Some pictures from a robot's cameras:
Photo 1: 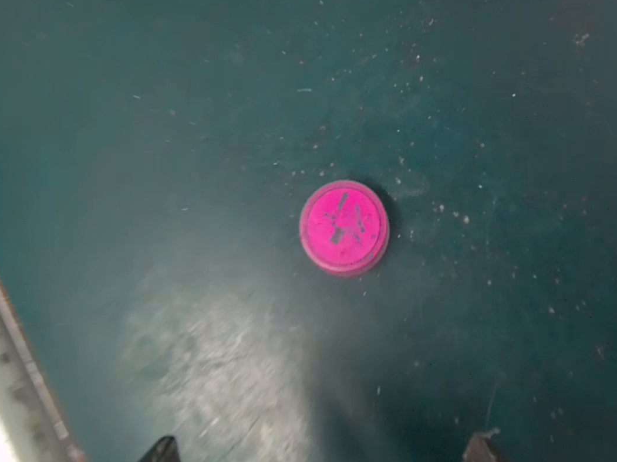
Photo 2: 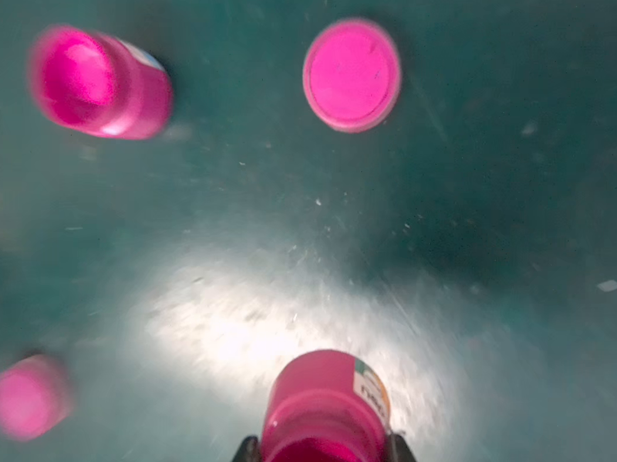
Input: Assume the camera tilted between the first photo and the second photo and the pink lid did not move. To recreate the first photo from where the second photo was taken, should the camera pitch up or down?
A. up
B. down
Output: A
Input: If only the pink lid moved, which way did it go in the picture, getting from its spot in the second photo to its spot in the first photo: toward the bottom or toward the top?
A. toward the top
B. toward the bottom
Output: B
